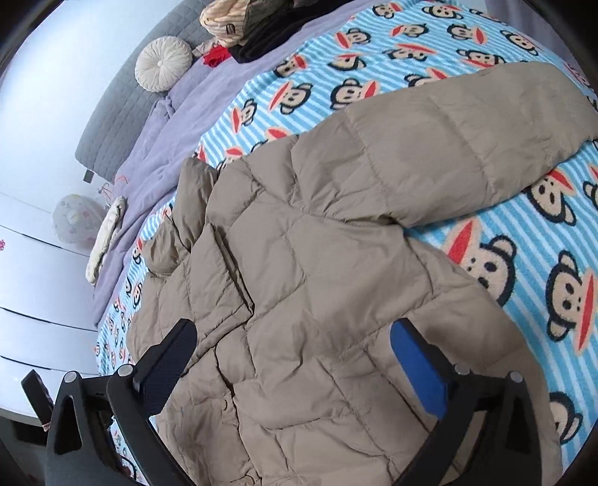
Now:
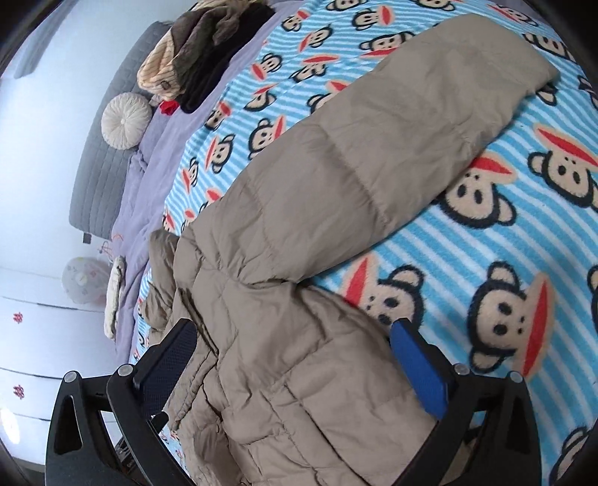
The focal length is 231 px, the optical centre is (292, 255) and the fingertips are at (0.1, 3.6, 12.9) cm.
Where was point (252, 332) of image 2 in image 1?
[338, 276]
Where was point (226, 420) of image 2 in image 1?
[245, 395]
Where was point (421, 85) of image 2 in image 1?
[517, 101]
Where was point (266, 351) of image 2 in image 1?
[359, 301]
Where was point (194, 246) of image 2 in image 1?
[250, 177]
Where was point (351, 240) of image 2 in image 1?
[469, 197]
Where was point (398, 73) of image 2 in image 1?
[500, 84]
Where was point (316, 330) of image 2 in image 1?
[427, 281]
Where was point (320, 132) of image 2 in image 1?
[431, 102]
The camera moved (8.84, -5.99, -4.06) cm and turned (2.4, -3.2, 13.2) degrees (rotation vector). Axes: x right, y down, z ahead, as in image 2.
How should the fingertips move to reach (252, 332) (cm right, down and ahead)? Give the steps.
Match in image 1: (338, 276)
Lens distortion: small
With the camera's turn undone = (338, 276) rotated by (-2.4, 3.2, -13.2) degrees = (356, 273)
Disparity in x = 356 - 252 = 104 px
Pixels from centre = 356 - 292 = 64 px
Depth = (focal length · move right - pixels from centre · move ahead) / disparity = (231 · 8.84 - 64 · (-4.06)) / 104 = (2042.04 - (-259.84)) / 104 = 2301.88 / 104 = 22.1 cm
Right of the camera ≈ -4.0 cm
Down from the camera ≈ 7.7 cm
Offset = (right, down, depth) - fingertips = (-4.0, 7.7, 22.1) - (0.1, 3.6, 12.9) = (-4.1, 4.1, 9.2) cm
Between the fingers? no
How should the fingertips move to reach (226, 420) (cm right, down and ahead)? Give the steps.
Match in image 1: (245, 395)
Lens distortion: too large to triangulate
Estimated depth ≈ 24.8 cm
Right of the camera ≈ -9.1 cm
Down from the camera ≈ 22.6 cm
Offset = (right, down, depth) - fingertips = (-9.1, 22.6, 24.8) - (0.1, 3.6, 12.9) = (-9.2, 19.0, 11.9) cm
Between the fingers? no
